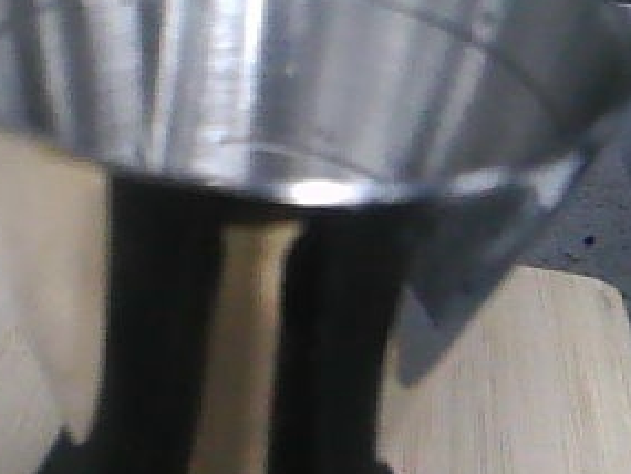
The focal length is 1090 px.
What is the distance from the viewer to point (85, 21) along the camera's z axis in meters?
0.108

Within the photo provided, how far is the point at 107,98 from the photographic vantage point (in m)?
0.113

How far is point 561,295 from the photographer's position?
12.71 inches

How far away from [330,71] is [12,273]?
0.165ft

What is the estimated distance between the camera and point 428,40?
11.3 centimetres

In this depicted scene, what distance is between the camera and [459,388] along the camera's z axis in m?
0.282

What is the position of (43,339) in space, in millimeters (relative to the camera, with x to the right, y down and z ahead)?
(-21, 8, 82)

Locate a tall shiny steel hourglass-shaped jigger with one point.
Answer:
(257, 129)

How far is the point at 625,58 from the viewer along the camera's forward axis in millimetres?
93

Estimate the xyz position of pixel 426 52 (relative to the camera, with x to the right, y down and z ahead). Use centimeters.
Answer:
(1.1, -1.9, 11.4)

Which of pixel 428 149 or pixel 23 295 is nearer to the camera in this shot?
pixel 23 295

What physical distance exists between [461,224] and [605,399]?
0.759 ft

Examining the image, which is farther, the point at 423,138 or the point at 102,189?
the point at 423,138

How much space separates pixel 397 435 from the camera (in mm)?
264

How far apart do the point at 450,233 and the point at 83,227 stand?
0.075 ft

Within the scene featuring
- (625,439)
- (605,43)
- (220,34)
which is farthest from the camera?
(625,439)

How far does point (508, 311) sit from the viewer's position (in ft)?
1.026
